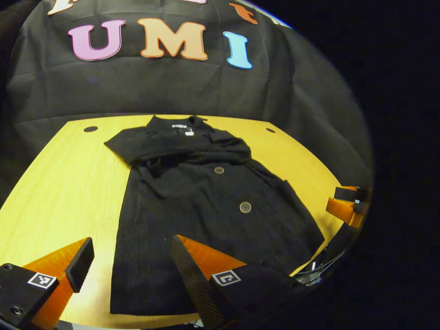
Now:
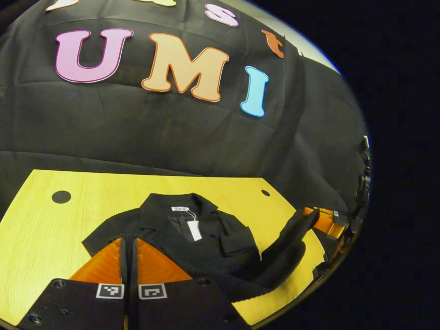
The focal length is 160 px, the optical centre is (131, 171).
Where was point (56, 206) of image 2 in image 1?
[86, 133]
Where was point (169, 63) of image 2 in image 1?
[158, 37]
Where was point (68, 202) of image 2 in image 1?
[95, 131]
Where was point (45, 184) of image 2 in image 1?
[77, 126]
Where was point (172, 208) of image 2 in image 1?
[172, 125]
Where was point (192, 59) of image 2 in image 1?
[174, 32]
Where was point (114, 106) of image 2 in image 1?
[124, 72]
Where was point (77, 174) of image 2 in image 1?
[102, 118]
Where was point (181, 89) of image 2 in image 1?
[172, 53]
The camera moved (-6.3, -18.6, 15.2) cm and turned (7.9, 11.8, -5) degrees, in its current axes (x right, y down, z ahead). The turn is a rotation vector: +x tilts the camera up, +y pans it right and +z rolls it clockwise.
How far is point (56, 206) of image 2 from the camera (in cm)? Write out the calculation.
Same point in image 1: (86, 133)
Lens distortion: too large to triangulate
Estimated depth: about 34.5 cm
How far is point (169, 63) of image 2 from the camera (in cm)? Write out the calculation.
Same point in image 1: (158, 37)
Lens distortion: too large to triangulate
Estimated depth: about 43.8 cm
